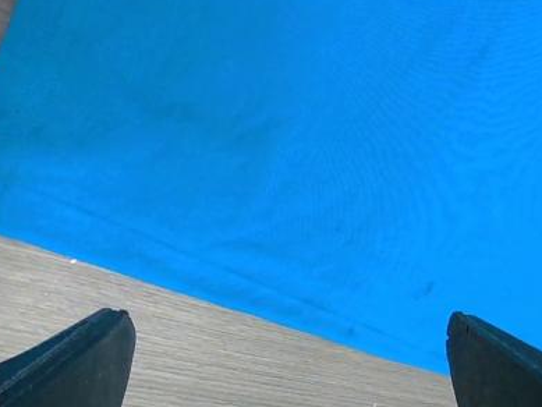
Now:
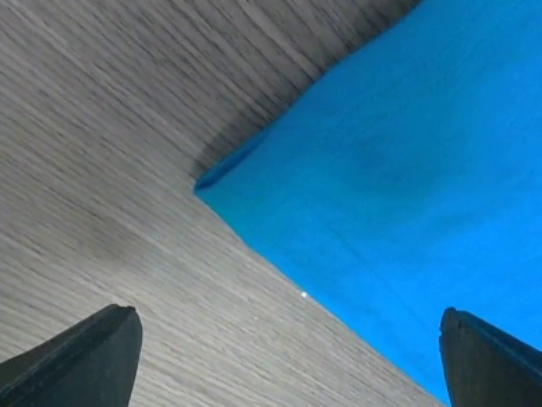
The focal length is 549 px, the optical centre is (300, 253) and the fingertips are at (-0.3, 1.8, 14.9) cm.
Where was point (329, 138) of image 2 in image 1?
[10, 132]
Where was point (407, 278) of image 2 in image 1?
[145, 219]
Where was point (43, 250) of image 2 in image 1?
out of view
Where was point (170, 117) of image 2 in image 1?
out of view
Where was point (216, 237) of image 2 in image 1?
out of view
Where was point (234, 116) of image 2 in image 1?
out of view
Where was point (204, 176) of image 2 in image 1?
out of view
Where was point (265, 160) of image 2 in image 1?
out of view
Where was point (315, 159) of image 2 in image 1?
[12, 152]
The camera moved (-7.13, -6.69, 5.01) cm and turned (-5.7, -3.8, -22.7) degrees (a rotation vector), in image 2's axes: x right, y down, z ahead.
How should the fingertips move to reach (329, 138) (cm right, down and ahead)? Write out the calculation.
Match in image 1: (10, 132)
Lens distortion: small
Without the rotation = (10, 132) rotated by (5.7, 3.8, 22.7) degrees = (124, -19)
Disparity in x = 124 - 329 = -205 px
Pixels from centre = 124 - 300 = -176 px
Depth = (focal length * move right - pixels from centre * move ahead) / disparity = (549 * (-7.13) - (-176) * 5.01) / (-205) = (-3914.37 - (-881.76)) / (-205) = -3032.61 / (-205) = 14.8 cm
Right of the camera = (x - centre x) * depth / focal length = (329 - 300) * 14.8 / 549 = 0.8 cm
Down from the camera = (y - centre y) * depth / focal length = (138 - 253) * 14.8 / 549 = -3.1 cm
From the fingertips = (right, down, depth) - fingertips = (0.8, -3.1, 14.8) - (-0.3, 1.8, 14.9) = (1.1, -4.9, -0.1) cm
Would closing now pinch that exact spot? no
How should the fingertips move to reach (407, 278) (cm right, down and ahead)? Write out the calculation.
Match in image 1: (145, 219)
Lens distortion: small
Without the rotation = (145, 219) rotated by (5.7, 3.8, 22.7) degrees = (216, 116)
Disparity in x = 216 - 407 = -191 px
Pixels from centre = 216 - 300 = -84 px
Depth = (focal length * move right - pixels from centre * move ahead) / disparity = (549 * (-7.13) - (-84) * 5.01) / (-191) = (-3914.37 - (-420.84)) / (-191) = -3493.53 / (-191) = 18.3 cm
Right of the camera = (x - centre x) * depth / focal length = (407 - 300) * 18.3 / 549 = 3.6 cm
Down from the camera = (y - centre y) * depth / focal length = (278 - 253) * 18.3 / 549 = 0.8 cm
From the fingertips = (right, down, depth) - fingertips = (3.6, 0.8, 18.3) - (-0.3, 1.8, 14.9) = (3.9, -1.0, 3.4) cm
Would closing now pinch that exact spot? no
